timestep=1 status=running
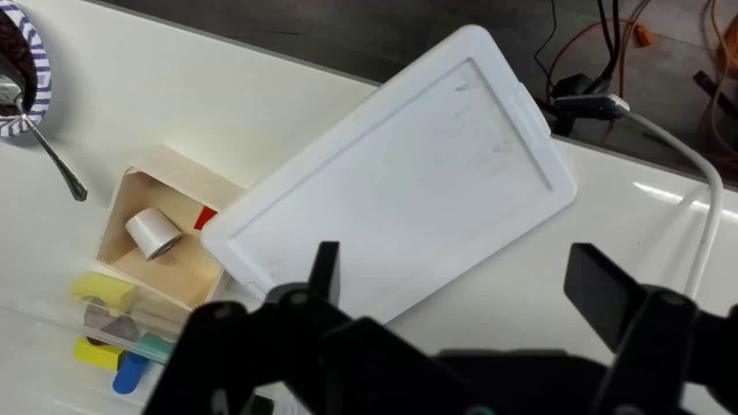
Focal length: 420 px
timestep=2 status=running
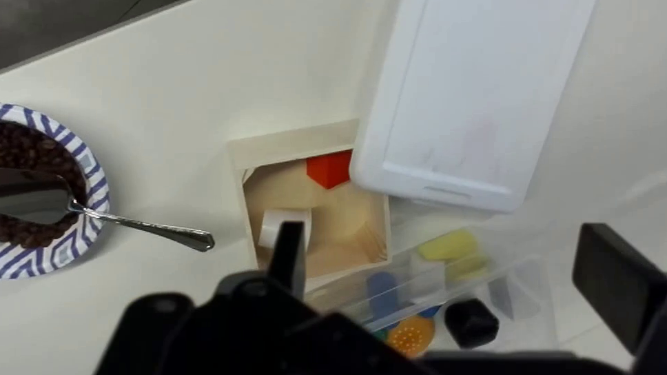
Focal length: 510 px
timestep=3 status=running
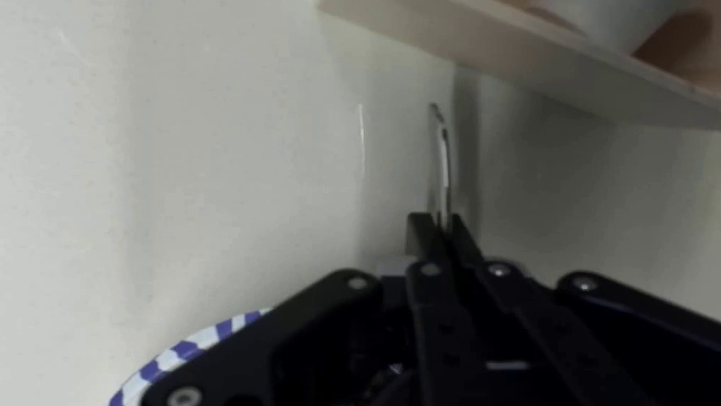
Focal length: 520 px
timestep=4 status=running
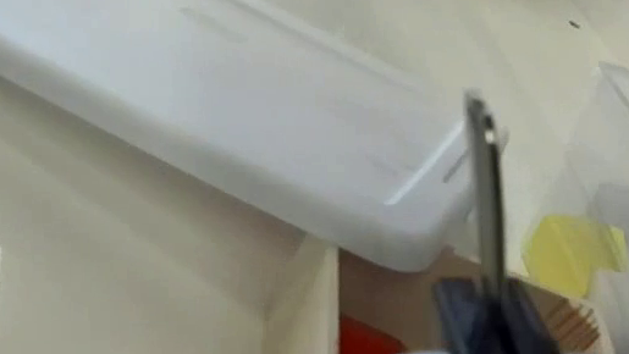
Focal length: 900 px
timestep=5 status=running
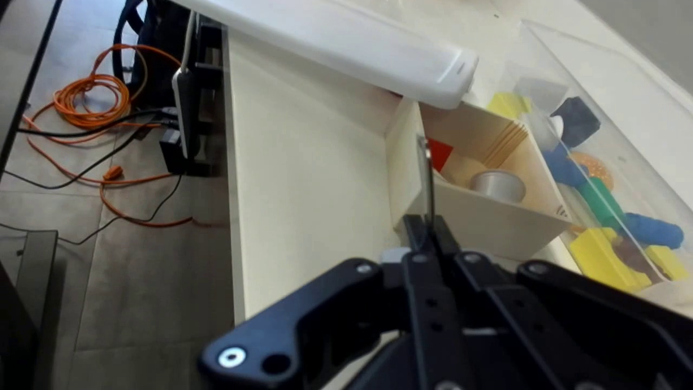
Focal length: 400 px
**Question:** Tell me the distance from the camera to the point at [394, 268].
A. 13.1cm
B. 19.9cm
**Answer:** A.

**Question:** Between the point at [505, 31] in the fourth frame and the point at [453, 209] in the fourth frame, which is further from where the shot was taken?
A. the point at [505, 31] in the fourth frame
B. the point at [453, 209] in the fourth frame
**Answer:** A.

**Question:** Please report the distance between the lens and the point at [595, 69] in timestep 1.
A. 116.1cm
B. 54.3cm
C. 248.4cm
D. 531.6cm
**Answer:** A.

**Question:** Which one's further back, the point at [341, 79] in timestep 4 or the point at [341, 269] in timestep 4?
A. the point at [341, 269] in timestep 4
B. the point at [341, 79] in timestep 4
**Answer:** B.

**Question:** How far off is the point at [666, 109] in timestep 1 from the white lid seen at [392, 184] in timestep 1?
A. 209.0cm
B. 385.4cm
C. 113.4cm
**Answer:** C.

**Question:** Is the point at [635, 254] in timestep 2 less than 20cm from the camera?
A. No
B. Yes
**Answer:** B.

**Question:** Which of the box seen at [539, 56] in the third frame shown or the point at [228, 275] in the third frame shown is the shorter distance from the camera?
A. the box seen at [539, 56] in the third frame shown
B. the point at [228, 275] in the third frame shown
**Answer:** A.

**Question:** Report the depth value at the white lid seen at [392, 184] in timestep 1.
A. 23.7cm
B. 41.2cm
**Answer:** B.

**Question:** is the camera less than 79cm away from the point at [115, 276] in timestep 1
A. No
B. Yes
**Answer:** B.

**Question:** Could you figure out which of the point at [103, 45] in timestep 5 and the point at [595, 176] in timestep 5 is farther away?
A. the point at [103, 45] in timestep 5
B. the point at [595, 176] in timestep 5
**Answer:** A.

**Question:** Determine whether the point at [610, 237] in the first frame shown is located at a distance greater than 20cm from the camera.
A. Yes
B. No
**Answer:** A.

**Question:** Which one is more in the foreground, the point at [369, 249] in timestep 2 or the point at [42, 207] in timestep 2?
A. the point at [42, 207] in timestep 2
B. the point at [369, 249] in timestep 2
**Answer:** A.

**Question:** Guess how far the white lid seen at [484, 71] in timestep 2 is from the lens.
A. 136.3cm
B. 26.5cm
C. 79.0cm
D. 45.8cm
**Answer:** D.

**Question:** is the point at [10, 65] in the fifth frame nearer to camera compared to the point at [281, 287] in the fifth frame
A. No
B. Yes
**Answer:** A.

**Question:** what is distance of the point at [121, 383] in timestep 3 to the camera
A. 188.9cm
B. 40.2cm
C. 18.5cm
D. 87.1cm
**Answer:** C.

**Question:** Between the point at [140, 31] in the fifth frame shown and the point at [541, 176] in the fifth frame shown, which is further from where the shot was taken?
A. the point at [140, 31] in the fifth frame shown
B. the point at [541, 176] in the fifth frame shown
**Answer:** A.

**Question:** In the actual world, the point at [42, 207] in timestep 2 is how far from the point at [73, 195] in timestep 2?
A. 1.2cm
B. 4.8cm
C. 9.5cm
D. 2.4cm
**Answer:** D.

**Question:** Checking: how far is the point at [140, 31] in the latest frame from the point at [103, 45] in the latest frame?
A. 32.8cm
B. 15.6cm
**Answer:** A.

